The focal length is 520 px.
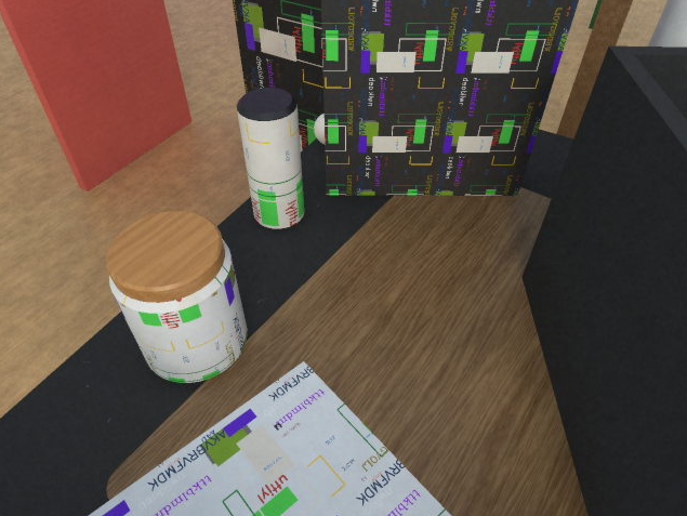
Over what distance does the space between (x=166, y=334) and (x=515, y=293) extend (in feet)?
0.995

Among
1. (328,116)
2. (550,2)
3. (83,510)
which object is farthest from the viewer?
(328,116)

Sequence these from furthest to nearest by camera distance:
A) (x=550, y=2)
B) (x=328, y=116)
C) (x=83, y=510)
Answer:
(x=328, y=116), (x=550, y=2), (x=83, y=510)

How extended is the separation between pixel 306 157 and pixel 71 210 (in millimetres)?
1584

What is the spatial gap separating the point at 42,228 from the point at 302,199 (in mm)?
1647

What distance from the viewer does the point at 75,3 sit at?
1.650 meters

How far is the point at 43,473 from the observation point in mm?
361

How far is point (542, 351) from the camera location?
430mm

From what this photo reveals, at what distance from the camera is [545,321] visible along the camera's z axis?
42.4 centimetres

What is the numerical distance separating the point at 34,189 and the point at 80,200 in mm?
209

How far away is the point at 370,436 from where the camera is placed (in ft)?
1.240

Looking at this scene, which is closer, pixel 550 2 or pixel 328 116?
pixel 550 2

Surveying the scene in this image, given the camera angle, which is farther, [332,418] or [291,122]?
[291,122]

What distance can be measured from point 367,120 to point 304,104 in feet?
3.907

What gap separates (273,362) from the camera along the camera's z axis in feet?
1.382

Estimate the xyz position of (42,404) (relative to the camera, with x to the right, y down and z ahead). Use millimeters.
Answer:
(-231, 112, 398)

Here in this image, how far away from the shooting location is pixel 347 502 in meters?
0.346

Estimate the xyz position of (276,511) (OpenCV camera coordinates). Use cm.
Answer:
(-4.4, 16.7, 34.2)

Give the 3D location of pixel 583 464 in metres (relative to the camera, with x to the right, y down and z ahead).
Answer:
(0.162, 0.139, 0.349)

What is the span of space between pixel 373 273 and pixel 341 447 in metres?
0.172

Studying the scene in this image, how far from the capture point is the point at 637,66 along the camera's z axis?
30.9 cm

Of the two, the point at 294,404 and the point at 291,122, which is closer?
the point at 294,404

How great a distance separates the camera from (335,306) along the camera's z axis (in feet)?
1.516
